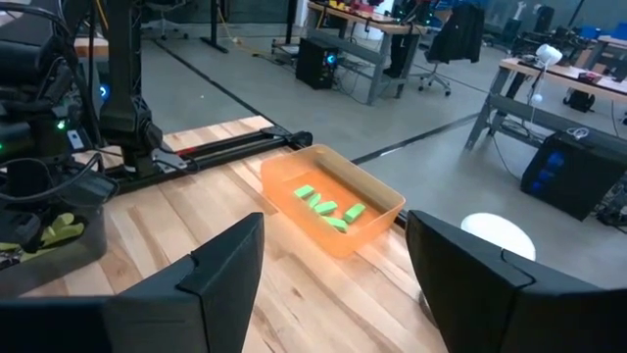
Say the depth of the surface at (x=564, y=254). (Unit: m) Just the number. 2.004
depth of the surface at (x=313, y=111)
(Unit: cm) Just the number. 326.7
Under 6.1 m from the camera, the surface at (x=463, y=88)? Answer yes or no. Yes
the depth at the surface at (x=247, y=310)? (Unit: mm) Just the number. 90
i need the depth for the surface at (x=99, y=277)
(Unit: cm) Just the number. 46.8
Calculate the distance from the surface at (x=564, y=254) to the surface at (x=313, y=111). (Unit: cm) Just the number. 234.0
